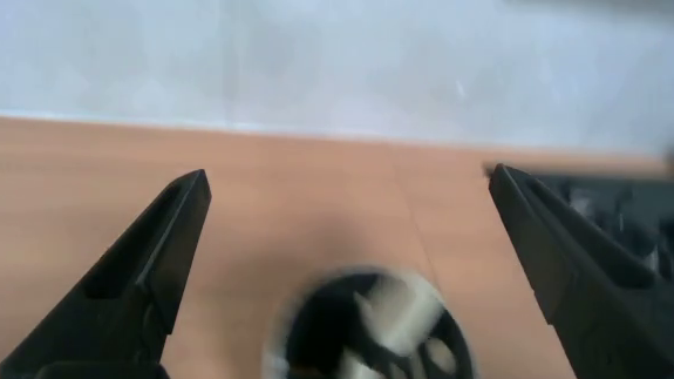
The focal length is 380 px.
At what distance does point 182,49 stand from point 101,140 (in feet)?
0.645

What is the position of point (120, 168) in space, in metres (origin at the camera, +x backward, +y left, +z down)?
(-0.559, 0.329, -0.032)

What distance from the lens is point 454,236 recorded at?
63.9 cm

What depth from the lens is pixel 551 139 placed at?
92.5cm

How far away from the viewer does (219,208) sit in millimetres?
552

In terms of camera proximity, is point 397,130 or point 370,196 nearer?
point 370,196

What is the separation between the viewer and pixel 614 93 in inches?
33.43

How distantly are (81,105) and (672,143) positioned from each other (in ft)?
4.570

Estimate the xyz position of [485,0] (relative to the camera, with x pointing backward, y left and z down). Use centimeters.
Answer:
(-64.1, -24.8, -31.6)

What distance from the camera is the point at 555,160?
0.908 meters

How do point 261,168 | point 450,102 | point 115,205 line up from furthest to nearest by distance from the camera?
point 450,102 → point 261,168 → point 115,205

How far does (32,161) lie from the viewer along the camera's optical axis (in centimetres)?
52.8

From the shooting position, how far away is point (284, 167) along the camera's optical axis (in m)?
0.652

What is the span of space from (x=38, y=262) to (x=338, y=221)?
39.5 cm

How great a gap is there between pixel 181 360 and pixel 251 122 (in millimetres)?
462

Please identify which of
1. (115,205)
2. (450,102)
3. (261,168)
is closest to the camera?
(115,205)

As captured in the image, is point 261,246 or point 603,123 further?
point 603,123

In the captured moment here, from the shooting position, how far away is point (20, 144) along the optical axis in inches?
21.39

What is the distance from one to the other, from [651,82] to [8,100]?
1.278m

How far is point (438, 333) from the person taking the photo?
27.8 centimetres

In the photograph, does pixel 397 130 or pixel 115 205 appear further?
pixel 397 130

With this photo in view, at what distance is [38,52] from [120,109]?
0.144 metres

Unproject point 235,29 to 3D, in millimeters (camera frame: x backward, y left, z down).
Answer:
(-609, 166, -258)
